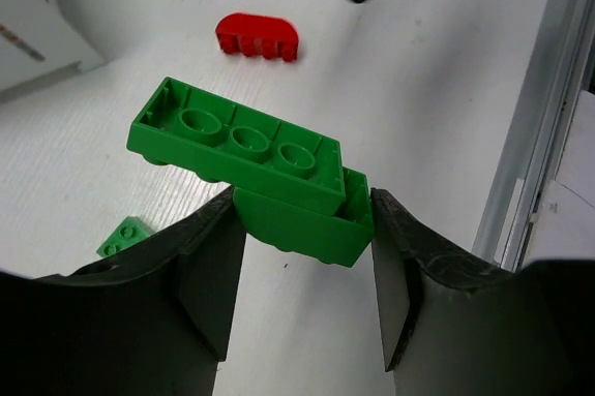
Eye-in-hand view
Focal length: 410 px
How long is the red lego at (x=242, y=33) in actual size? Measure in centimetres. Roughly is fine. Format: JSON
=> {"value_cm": 6}
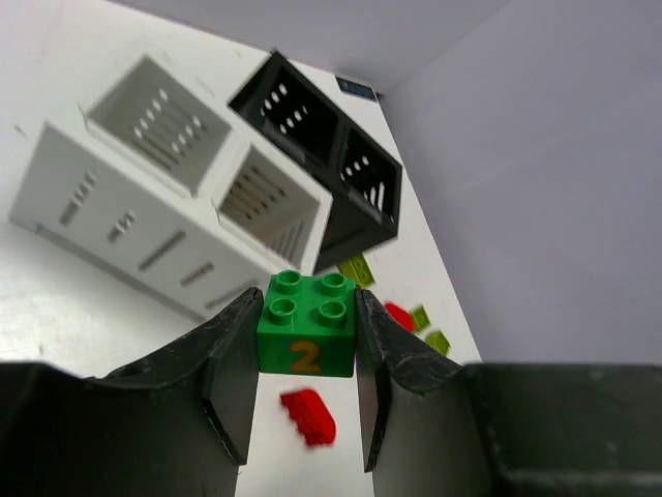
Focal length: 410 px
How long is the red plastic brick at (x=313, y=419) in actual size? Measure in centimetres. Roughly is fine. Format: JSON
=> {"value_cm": 6}
